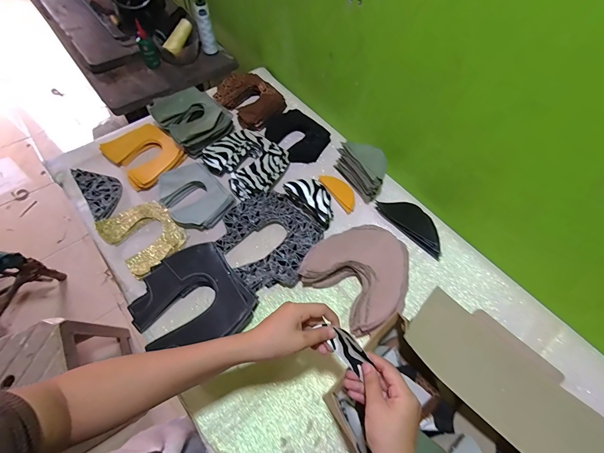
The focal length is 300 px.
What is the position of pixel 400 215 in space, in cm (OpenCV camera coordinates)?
(20.6, -2.3, 63.7)

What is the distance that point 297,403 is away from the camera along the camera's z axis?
48.8cm

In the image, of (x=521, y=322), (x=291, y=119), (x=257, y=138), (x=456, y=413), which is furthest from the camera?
(x=291, y=119)

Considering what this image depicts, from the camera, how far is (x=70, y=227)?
1.40 m

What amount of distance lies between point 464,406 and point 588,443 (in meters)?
0.17

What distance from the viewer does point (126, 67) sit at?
871mm

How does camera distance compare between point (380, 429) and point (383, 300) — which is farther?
point (383, 300)

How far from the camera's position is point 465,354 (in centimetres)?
57.7

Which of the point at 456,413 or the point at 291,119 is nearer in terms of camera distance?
the point at 456,413

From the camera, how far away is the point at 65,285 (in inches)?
50.69

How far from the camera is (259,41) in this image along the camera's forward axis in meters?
0.86

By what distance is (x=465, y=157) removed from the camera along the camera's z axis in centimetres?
53.6

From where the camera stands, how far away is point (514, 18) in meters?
0.41

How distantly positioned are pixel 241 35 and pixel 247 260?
709mm

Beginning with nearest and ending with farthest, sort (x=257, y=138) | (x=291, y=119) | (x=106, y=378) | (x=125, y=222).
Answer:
(x=106, y=378)
(x=125, y=222)
(x=257, y=138)
(x=291, y=119)

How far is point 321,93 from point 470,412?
73.5 cm

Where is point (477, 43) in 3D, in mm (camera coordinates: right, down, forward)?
(257, -267, 445)

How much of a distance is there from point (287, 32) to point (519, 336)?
82.8 centimetres

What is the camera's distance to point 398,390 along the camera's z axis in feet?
1.11

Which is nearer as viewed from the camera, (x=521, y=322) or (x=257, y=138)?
(x=521, y=322)

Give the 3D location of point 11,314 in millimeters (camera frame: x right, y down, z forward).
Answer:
(-1159, 352, 1218)

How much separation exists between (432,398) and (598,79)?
0.50m

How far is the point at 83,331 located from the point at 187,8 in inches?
43.19
